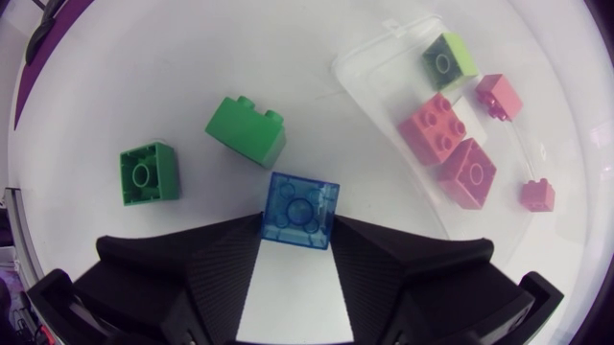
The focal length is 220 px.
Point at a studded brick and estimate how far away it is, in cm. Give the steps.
Pixel: (247, 129)
Endpoints: (236, 152), (258, 113)
Size in pixels = sqrt((258 - 236)^2 + (152 - 113)^2) = 45 px
Actual size: about 2.0 cm
Depth = focal length * actual size / size in pixels = 220 * 2.0 / 45 = 9.8 cm
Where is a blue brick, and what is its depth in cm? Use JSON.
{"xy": [300, 210], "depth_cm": 11.4}
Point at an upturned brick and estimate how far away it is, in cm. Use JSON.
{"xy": [146, 174], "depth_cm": 10.5}
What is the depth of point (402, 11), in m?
0.140
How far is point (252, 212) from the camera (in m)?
0.118
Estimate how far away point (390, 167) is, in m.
0.123
